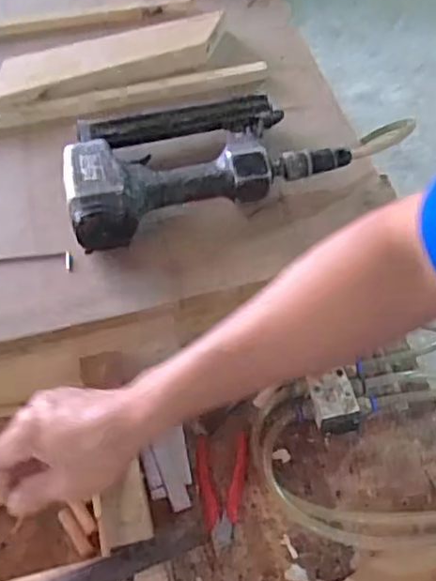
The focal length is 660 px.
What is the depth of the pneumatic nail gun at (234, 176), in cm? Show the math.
Endpoints: (69, 218), (348, 148)
True span ≈ 29.6 cm
Span in the image = √((348 - 69)² + (218 - 148)²) = 288 px
Distance = focal length × true span / span in the image = 660 × 29.6 / 288 = 67.8 cm
